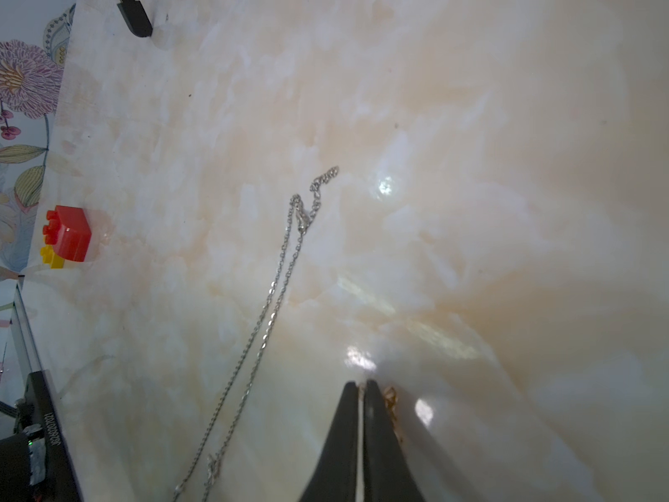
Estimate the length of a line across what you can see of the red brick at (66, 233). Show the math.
Physical size ≈ 4.9 cm
Edge pixels: (61, 258), (72, 207)
Size in the image = sqrt((72 - 61)^2 + (258 - 207)^2) = 52 px
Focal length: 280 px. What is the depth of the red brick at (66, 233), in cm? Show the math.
Depth = focal length * physical size / size in the image = 280 * 4.9 / 52 = 26.4 cm
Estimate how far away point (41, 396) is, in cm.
30.6
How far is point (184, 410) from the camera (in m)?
0.164
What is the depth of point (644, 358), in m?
0.063
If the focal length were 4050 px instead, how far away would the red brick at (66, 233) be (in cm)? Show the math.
Depth = focal length * physical size / size in the image = 4050 * 4.9 / 52 = 381.6 cm
